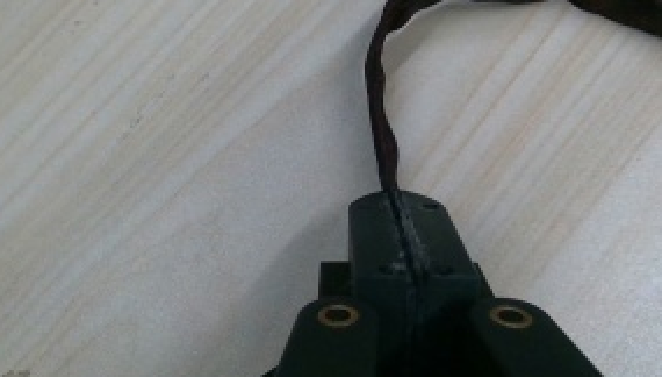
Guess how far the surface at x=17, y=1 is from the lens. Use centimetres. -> ~14.0 cm.
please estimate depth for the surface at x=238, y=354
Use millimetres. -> ~113 mm.
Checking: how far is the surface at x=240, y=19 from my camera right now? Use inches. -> ~5.1 in.
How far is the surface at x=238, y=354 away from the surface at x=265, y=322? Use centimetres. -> ~1.0 cm.
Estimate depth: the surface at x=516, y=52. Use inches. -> ~4.7 in.
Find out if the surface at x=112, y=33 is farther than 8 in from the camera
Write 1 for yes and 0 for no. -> 0
